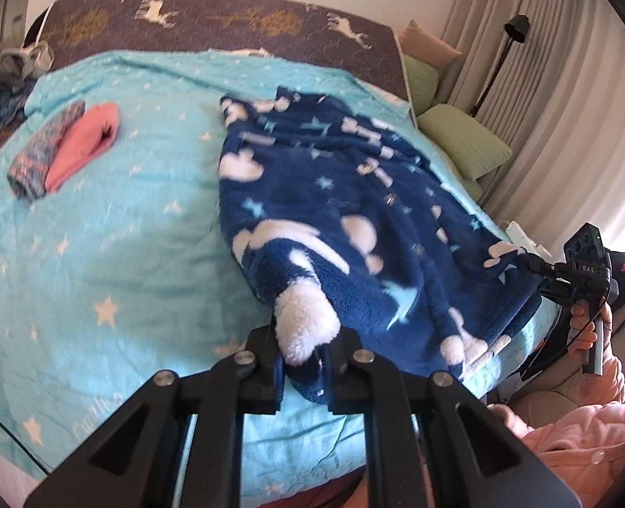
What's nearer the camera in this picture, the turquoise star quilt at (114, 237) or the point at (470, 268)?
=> The nearer one is the turquoise star quilt at (114, 237).
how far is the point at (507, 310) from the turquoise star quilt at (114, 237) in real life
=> Just about 42.3 cm.
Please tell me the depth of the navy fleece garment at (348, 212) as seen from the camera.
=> 28.9 cm from the camera.
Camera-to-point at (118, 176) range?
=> It's 26.2 cm away.
